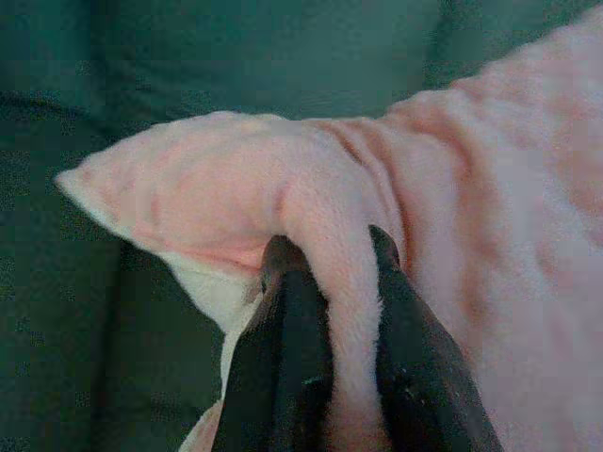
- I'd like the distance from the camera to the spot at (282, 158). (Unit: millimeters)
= 82
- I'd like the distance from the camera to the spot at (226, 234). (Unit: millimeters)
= 103
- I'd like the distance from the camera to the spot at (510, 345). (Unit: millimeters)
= 81
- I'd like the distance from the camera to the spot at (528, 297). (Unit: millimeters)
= 90
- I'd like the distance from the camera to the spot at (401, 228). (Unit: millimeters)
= 102
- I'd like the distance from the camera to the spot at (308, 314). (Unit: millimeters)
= 64
